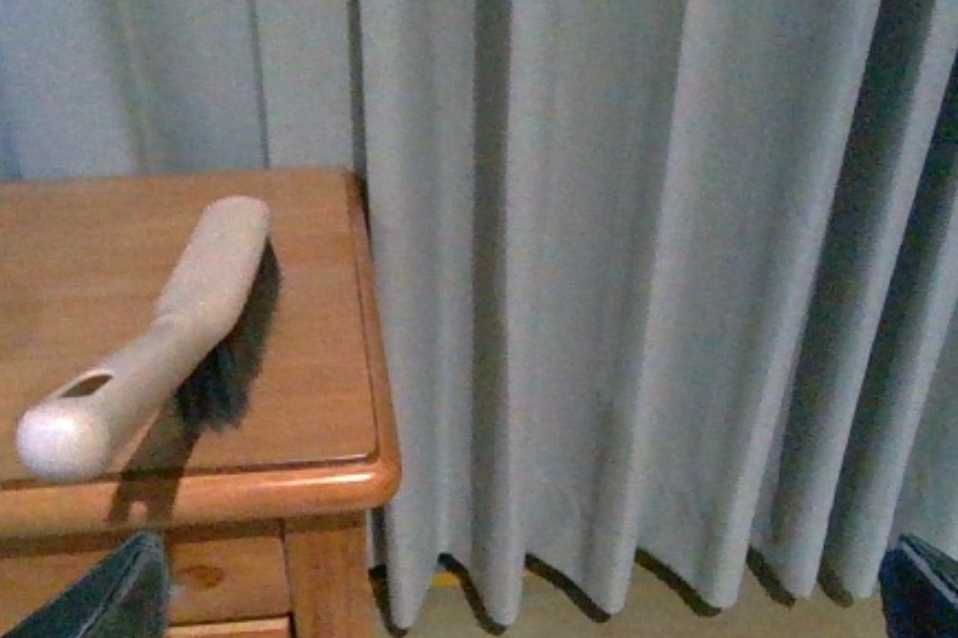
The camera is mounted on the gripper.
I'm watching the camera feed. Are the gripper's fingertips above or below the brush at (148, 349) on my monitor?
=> below
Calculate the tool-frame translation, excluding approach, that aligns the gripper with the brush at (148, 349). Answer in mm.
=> 116 left, 83 down
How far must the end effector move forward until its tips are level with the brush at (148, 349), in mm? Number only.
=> 203
